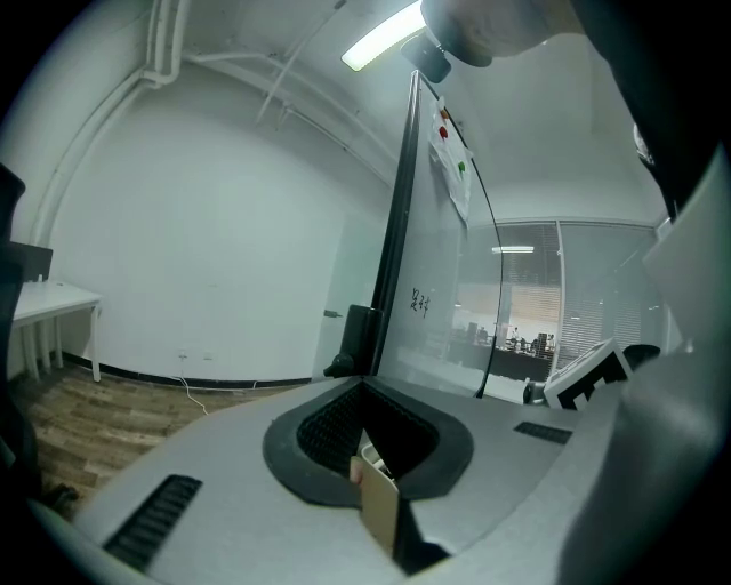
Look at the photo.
Prompt: Answer this for the image: pixel (x=496, y=178) closer to the camera than pixel (x=468, y=288)?
Response: No.

Prompt: How far is it from pixel (x=496, y=178) over to pixel (x=346, y=337)? In m, please. Number only.
Response: 2.70

Prompt: Who's closer to the camera, pixel (x=324, y=197) or pixel (x=346, y=337)?
Response: pixel (x=346, y=337)

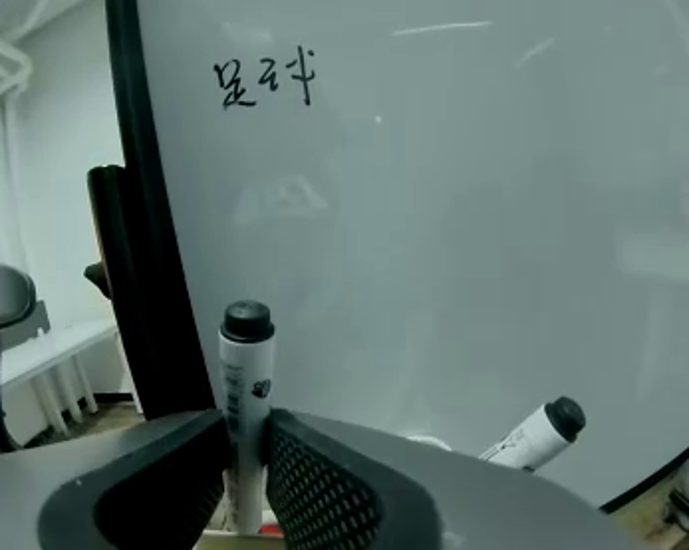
Prompt: Answer this for the image: the black-capped white whiteboard marker at (x=247, y=378) closer to the camera than the glossy white whiteboard at (x=485, y=169)?
Response: Yes.

Prompt: How far is it from the black-capped white whiteboard marker at (x=247, y=378) over to the glossy white whiteboard at (x=485, y=169)? In m, please. Number only.
Response: 0.14

Prompt: Who's closer to the camera, pixel (x=453, y=225) or pixel (x=6, y=137)?
Response: pixel (x=453, y=225)

